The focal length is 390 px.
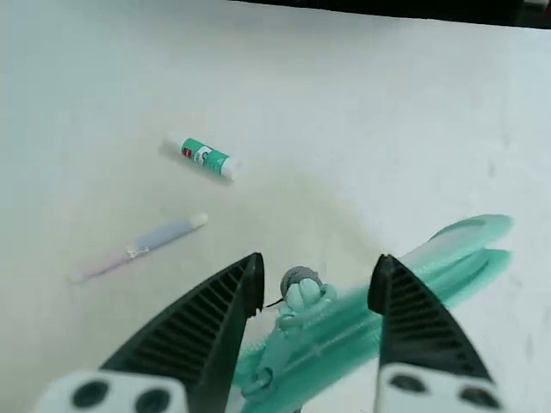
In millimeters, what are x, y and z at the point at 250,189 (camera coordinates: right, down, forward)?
(-18, -10, 366)

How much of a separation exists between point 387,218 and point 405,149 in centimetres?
6.6

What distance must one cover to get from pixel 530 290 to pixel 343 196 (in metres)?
0.16

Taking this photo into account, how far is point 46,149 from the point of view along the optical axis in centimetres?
41.8

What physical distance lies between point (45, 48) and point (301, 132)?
327mm

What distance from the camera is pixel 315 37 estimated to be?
0.40 metres

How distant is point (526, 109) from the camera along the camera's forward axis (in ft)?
1.12

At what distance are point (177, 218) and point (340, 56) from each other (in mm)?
224

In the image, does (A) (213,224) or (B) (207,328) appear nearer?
(B) (207,328)

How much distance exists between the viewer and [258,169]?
1.214 feet

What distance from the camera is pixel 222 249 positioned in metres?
0.35

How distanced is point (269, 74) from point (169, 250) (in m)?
0.20

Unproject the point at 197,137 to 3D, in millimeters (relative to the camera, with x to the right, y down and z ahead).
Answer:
(-73, -63, 391)

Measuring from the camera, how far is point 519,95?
345 millimetres

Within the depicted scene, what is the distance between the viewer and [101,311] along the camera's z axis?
1.155 feet

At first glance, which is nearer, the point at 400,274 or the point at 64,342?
the point at 400,274

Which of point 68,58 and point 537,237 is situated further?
point 68,58

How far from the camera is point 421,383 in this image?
0.07 metres

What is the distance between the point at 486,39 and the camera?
1.193 feet

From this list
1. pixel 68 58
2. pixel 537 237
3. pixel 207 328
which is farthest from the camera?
pixel 68 58

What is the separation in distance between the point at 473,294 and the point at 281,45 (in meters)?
0.29

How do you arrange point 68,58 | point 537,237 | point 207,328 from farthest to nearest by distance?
1. point 68,58
2. point 537,237
3. point 207,328

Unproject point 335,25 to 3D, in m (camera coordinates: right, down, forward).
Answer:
(0.066, -0.177, 0.397)
